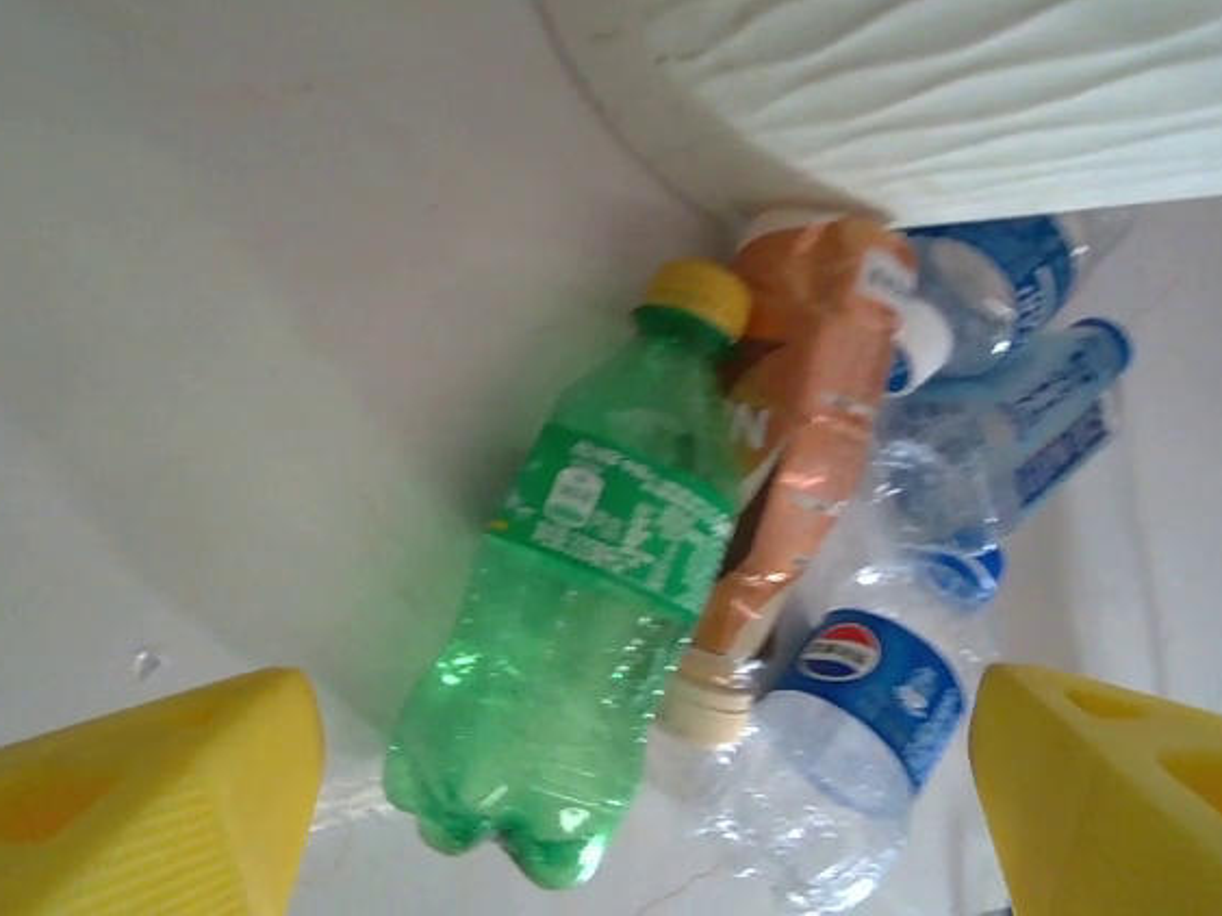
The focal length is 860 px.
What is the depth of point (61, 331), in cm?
18.1
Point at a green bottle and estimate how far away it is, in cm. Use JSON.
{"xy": [587, 613], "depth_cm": 19.7}
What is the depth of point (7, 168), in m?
0.18
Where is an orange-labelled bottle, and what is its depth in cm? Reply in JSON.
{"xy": [804, 439], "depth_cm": 24.5}
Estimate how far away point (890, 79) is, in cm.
19.2
